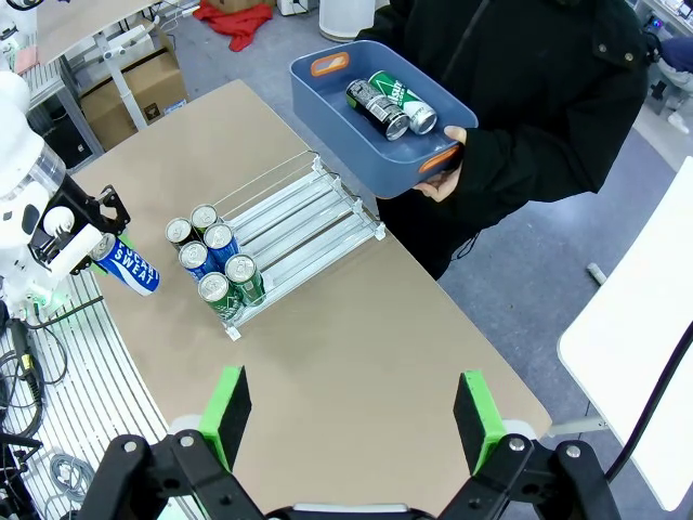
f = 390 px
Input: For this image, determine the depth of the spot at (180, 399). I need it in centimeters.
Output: 66.7
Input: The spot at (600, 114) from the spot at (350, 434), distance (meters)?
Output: 0.688
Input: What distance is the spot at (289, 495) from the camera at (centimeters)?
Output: 60.4
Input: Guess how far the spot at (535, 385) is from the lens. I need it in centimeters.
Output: 159.5
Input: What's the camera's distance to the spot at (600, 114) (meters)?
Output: 0.486
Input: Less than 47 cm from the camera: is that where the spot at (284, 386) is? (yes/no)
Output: no
